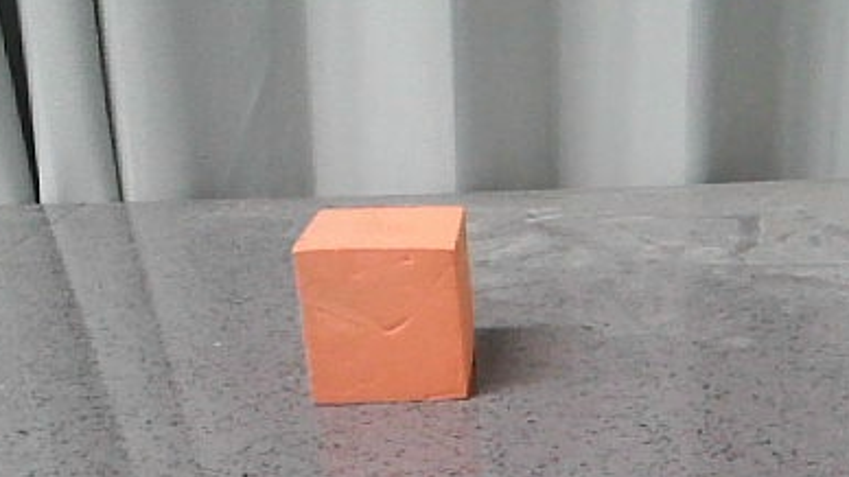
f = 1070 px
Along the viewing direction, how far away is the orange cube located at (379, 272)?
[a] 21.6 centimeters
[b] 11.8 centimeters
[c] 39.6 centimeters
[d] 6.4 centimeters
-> c
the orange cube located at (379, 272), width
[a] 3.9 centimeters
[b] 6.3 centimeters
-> b
